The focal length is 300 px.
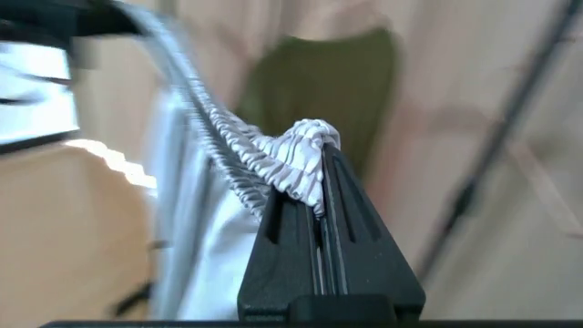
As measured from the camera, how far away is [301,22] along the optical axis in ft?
2.24

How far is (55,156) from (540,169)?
1964 mm

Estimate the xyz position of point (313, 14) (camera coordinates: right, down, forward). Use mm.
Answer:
(48, -342, 662)

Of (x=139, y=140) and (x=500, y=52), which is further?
(x=139, y=140)

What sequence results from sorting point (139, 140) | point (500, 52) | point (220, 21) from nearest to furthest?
point (500, 52), point (220, 21), point (139, 140)

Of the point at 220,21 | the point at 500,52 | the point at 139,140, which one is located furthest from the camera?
the point at 139,140

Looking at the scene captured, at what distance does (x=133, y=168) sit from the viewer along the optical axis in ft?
4.10

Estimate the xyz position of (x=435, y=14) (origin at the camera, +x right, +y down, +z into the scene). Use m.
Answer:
(0.275, -0.292, 0.564)

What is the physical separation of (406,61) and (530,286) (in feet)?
2.02

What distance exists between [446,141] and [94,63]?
46.85 inches

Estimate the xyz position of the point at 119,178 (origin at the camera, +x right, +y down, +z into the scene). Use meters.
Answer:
(-0.787, 0.053, 1.341)

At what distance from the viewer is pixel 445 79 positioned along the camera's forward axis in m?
0.60

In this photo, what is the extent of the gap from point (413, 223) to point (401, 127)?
26.7cm

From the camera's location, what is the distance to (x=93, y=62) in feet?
3.53

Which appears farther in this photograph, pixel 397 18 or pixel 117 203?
pixel 117 203

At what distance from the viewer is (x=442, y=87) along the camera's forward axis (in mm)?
613

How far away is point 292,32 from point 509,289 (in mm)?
828

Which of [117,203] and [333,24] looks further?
[117,203]

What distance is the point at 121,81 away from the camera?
1.04 metres

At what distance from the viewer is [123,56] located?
38.53 inches

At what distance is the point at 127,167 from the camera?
1267 millimetres

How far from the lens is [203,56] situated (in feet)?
2.77

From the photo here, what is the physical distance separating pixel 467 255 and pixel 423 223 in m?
0.13
